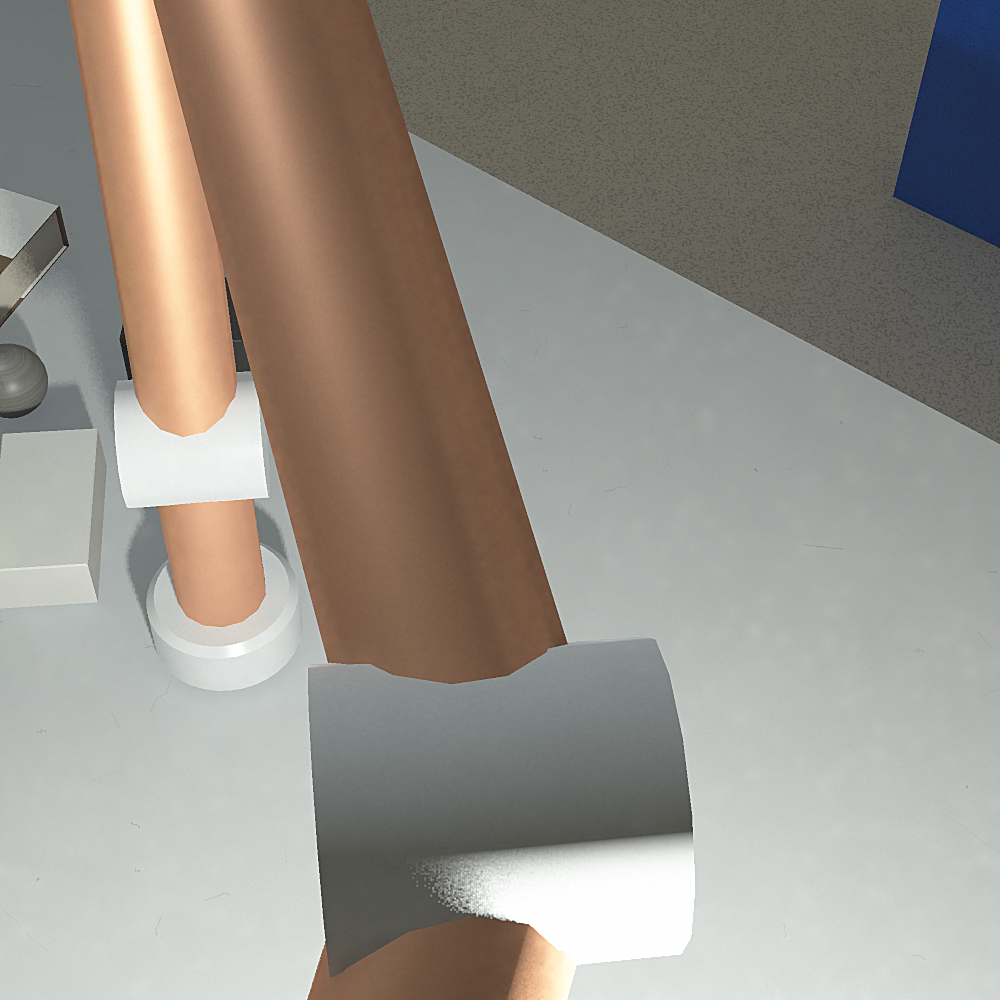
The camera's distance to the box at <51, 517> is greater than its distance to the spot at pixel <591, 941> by 22.7 in.
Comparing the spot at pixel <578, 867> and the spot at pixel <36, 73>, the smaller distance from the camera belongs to the spot at pixel <578, 867>.
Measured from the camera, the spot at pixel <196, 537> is 30.1 in away.
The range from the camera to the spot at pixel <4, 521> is 33.8 in.
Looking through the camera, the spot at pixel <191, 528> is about 30.0 in away.
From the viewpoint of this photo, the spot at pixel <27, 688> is 32.9 in away.
